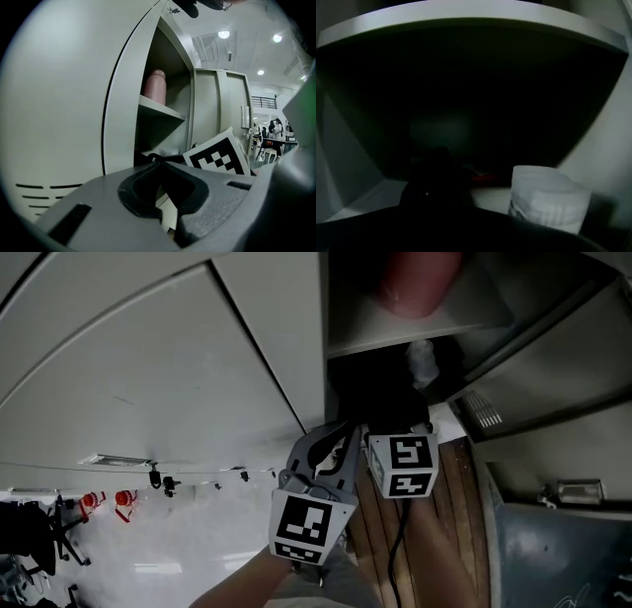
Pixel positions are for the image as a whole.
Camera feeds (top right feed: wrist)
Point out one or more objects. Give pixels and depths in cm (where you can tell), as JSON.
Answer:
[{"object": "black umbrella", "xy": [433, 179]}, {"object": "shelf", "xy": [467, 22], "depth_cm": 9.2}, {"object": "white ribbed container", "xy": [548, 197]}]

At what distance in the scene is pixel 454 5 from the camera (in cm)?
8.5

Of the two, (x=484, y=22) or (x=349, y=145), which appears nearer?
(x=484, y=22)

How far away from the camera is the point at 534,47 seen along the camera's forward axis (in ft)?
0.450

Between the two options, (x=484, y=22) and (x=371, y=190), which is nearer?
(x=484, y=22)

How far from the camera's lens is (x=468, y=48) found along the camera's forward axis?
14.1cm

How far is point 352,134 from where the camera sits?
0.498ft

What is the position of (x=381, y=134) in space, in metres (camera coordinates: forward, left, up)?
(0.236, 0.177, -0.014)

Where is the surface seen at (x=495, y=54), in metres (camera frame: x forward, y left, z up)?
(0.157, -0.027, 0.079)

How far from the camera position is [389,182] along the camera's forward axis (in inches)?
9.19

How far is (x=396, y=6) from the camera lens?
8.0 centimetres

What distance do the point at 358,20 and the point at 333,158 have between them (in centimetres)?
15.3

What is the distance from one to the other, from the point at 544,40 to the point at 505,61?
2.55 inches

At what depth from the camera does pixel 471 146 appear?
44.3 cm

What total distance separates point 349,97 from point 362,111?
3.7cm

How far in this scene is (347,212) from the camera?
0.113m

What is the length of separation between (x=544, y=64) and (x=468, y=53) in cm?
9.9
